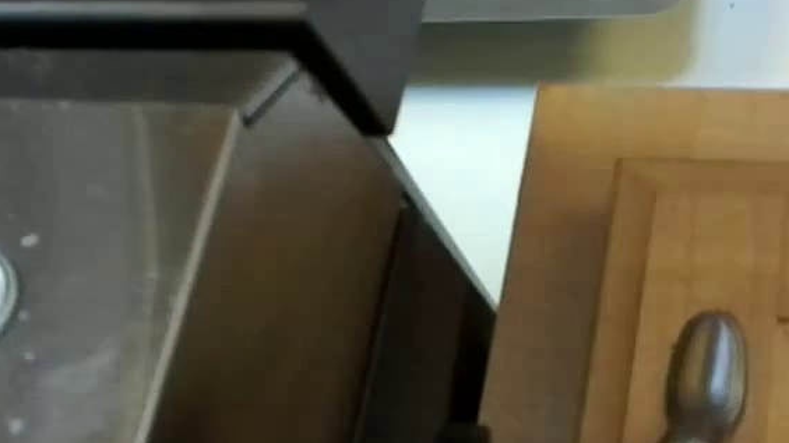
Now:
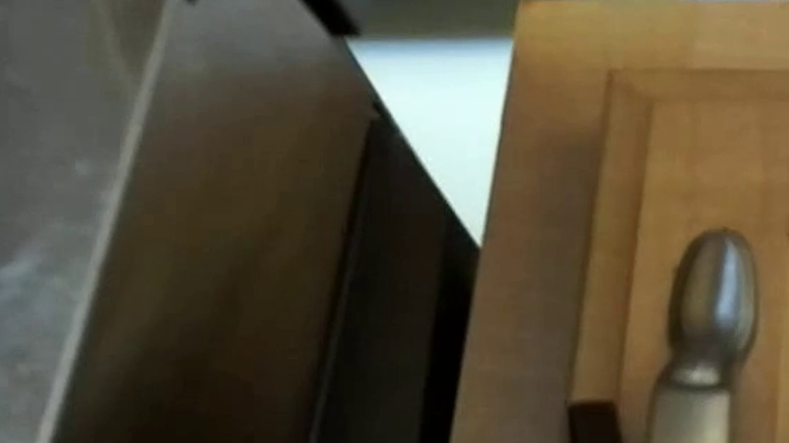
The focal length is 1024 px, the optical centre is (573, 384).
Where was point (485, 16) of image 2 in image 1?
[509, 65]
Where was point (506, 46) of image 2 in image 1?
[527, 100]
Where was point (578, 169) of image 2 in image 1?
[589, 247]
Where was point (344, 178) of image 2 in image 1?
[375, 264]
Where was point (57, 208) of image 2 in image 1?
[132, 310]
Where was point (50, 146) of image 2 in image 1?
[127, 254]
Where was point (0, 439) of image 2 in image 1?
out of view
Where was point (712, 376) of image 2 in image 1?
out of view
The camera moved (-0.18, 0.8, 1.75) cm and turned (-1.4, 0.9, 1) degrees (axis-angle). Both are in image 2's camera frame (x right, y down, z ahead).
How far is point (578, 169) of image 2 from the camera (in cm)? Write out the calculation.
Same point in image 1: (589, 247)
Lens distortion: small
With the camera's turn undone = (589, 247) rotated by (1.4, -0.9, -1) degrees = (570, 221)
Shift in y = 221 − 169 = 52 px
Pixels from centre = 221 − 384 = -163 px
Depth = (focal length × move down − pixels from centre × move ahead) / shift = (1024 × 0.8 − (-163) × 1.75) / 52 = (819.2 − (-285.25)) / 52 = 1104.45 / 52 = 21.2 cm
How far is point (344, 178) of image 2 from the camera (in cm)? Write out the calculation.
Same point in image 1: (375, 264)
Lens distortion: small
With the camera's turn undone = (375, 264) rotated by (1.4, -0.9, -1) degrees = (355, 242)
Shift in y = 242 − 178 = 64 px
Pixels from centre = 242 − 384 = -142 px
Depth = (focal length × move down − pixels from centre × move ahead) / shift = (1024 × 0.8 − (-142) × 1.75) / 64 = (819.2 − (-248.5)) / 64 = 1067.7 / 64 = 16.7 cm
